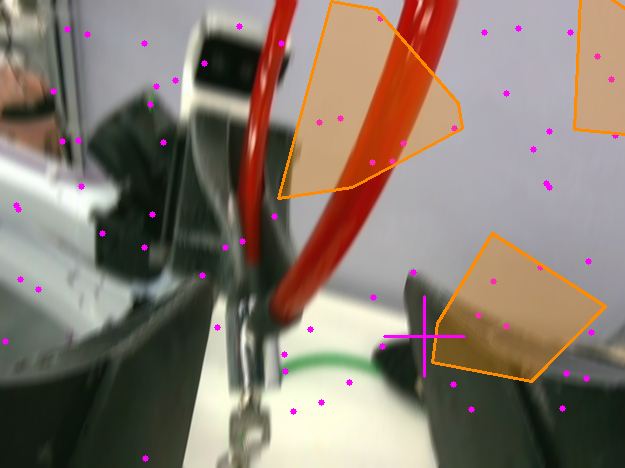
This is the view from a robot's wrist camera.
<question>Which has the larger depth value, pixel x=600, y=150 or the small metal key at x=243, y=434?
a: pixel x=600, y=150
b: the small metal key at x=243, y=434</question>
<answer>a: pixel x=600, y=150</answer>
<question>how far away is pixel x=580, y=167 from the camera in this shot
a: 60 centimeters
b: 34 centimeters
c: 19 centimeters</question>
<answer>a: 60 centimeters</answer>
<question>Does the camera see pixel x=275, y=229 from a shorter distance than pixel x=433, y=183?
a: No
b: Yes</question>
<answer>b: Yes</answer>
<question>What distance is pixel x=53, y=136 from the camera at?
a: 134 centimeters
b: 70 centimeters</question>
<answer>b: 70 centimeters</answer>
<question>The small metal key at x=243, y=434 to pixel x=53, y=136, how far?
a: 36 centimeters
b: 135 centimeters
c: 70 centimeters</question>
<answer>c: 70 centimeters</answer>
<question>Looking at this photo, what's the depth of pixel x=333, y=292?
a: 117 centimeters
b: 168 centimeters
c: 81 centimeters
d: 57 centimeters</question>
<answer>c: 81 centimeters</answer>
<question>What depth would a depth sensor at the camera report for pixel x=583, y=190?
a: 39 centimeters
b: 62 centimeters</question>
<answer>b: 62 centimeters</answer>
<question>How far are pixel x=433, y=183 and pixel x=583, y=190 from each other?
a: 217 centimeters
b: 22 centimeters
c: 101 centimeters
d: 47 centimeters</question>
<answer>b: 22 centimeters</answer>
